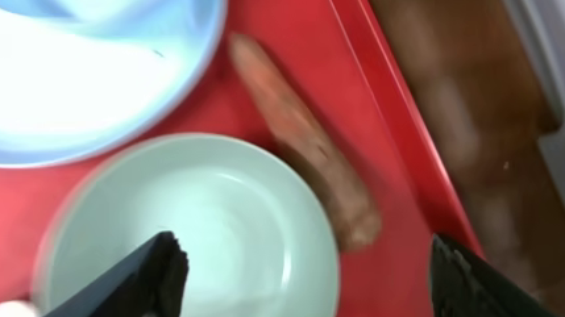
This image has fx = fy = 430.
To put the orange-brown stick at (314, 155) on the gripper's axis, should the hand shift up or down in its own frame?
down

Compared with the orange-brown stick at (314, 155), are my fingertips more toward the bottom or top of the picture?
bottom

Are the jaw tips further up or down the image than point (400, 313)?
up

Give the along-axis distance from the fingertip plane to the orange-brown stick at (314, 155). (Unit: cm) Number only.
10.6

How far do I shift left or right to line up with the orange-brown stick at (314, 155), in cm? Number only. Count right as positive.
0.4

